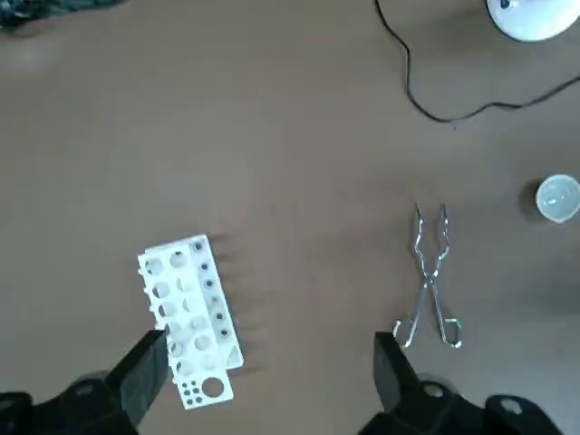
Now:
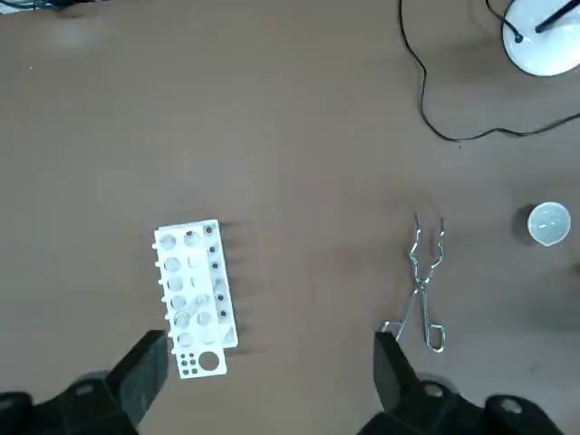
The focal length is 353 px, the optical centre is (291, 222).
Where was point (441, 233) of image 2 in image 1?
[445, 221]
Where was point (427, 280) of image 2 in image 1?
[435, 273]
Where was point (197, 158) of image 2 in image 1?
[176, 171]
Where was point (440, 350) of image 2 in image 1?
[458, 344]
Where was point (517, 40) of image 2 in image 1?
[503, 5]
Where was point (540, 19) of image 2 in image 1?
out of view
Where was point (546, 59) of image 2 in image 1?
[537, 22]
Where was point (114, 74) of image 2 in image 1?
[78, 93]
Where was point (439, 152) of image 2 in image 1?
[433, 136]
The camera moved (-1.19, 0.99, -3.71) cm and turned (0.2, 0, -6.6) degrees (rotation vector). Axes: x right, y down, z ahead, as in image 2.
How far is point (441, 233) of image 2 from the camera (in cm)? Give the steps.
Same point in image 1: (445, 221)
Lens distortion: small
Corrected for the turn = (445, 221) rotated by (-0.2, 0, 6.6) degrees = (444, 240)
Shift in y = 240 - 233 = 7 px, too small to triangulate
Estimated depth ≈ 57.8 cm
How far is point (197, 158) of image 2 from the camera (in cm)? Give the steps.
Same point in image 1: (176, 171)
Lens distortion: small
Corrected for the turn = (176, 171) rotated by (-0.2, 0, 6.6) degrees = (183, 159)
Shift in x = 183 - 197 = -14 px
Pixels from centre = 183 - 291 = -108 px
Depth = (focal length × move right - pixels from centre × move ahead) / shift = (353 × (-1.19) - (-108) × (-3.71)) / (-14) = (-420.07 - 400.68) / (-14) = -820.75 / (-14) = 58.6 cm
